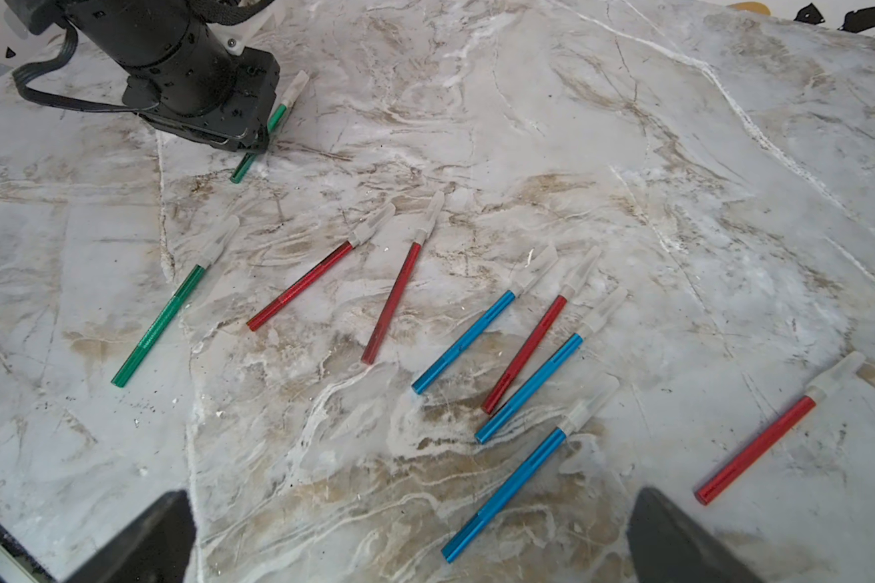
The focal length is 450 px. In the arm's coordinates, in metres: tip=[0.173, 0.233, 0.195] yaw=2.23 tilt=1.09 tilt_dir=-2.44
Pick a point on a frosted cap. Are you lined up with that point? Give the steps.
Frosted cap: pixel (526, 277)
Where the gripper would land if lowered straight down: (445, 569)
Gap right in the image ≈ 0.064 m
Gap up in the image ≈ 0.164 m
Image right, in the arm's axes = (cos(yaw), sin(yaw)) = (cos(2.23), sin(2.23)) = (-0.612, 0.790)
Image up, in the arm's axes = (-sin(yaw), cos(yaw)) = (-0.790, -0.612)
Move = gap right × image right + gap up × image up = 0.064 × (-0.612, 0.790) + 0.164 × (-0.790, -0.612) = (-0.169, -0.050) m
Target = tip + move = (0.173, 0.233) + (-0.169, -0.050) = (0.004, 0.183) m
Distance to move = √((-0.169)² + (-0.050)²) = 0.176 m
Lined up (within 0.02 m)? 0.176 ≥ 0.02, so no
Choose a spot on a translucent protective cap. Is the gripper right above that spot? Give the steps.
Translucent protective cap: pixel (370, 224)
Where the gripper would land if lowered straight down: (445, 569)
Gap right in the image ≈ -0.051 m
Gap up in the image ≈ 0.215 m
Image right, in the arm's axes = (cos(yaw), sin(yaw)) = (cos(2.23), sin(2.23)) = (-0.612, 0.790)
Image up, in the arm's axes = (-sin(yaw), cos(yaw)) = (-0.790, -0.612)
Move = gap right × image right + gap up × image up = -0.051 × (-0.612, 0.790) + 0.215 × (-0.790, -0.612) = (-0.139, -0.172) m
Target = tip + move = (0.173, 0.233) + (-0.139, -0.172) = (0.034, 0.061) m
Distance to move = √((-0.139)² + (-0.172)²) = 0.221 m
Lined up (within 0.02 m)? 0.221 ≥ 0.02, so no
